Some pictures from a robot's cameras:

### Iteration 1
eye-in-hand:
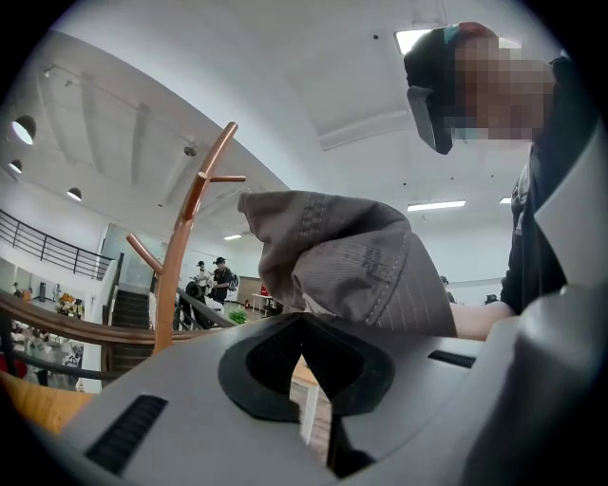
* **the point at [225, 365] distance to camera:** 4.3 cm
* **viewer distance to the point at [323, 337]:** 7.7 cm
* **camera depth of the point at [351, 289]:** 8.1 cm
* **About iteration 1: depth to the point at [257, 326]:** 8.2 cm

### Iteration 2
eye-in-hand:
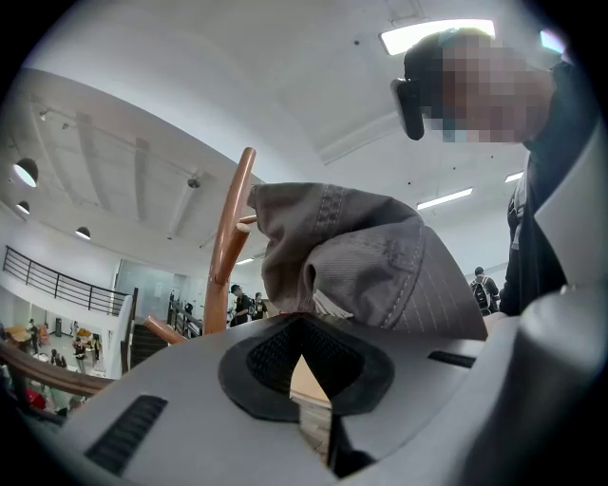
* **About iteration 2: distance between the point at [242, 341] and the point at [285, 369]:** 4.3 cm

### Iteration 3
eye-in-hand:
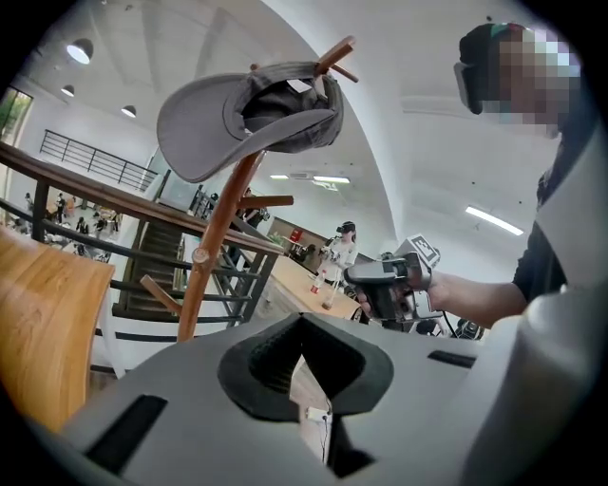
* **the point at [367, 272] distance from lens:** 22.8 cm
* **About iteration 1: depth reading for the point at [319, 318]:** 9.4 cm
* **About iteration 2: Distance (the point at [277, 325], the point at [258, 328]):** 1.2 cm
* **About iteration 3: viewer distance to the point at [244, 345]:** 5.9 cm
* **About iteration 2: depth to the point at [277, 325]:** 8.2 cm
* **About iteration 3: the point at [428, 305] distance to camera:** 19.0 cm
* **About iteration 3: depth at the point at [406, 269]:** 21.5 cm
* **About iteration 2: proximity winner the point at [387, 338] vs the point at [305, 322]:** The point at [387, 338]
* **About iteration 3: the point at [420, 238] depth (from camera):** 25.0 cm
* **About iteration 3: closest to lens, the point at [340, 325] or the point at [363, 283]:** The point at [340, 325]
